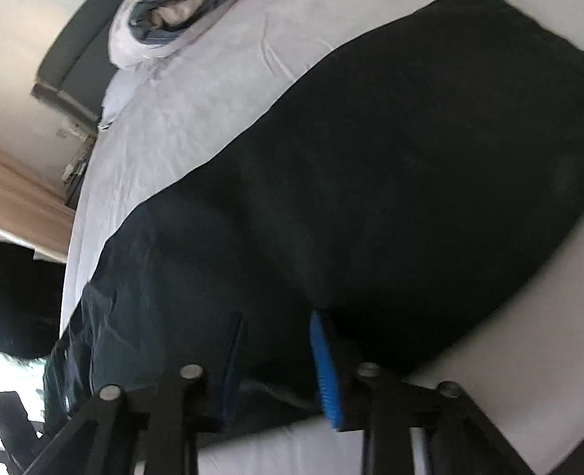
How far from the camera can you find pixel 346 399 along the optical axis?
66mm

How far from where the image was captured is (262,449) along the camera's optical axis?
13.0 cm

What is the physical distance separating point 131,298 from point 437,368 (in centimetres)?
24.5

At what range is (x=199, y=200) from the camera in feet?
0.70

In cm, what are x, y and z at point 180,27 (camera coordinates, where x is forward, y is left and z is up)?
(65.1, 33.8, 67.0)

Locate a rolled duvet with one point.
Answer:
(187, 1)

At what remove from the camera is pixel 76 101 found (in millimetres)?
1198

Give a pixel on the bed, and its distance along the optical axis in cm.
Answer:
(196, 114), 34.7 cm

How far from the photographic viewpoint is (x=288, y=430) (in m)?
0.13

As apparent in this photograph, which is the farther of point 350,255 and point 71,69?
point 71,69

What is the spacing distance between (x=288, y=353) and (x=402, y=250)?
75mm

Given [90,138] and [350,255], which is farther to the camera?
[90,138]

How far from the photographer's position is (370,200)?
0.14 m

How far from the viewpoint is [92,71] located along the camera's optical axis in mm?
1140

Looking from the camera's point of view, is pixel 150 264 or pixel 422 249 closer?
pixel 422 249

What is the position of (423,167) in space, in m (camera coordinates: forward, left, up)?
(0.129, -0.067, 0.036)

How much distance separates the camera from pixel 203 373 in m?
0.07

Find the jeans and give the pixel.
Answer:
(391,187)

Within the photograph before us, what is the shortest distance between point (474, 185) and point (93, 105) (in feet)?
6.28

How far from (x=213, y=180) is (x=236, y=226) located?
0.193ft
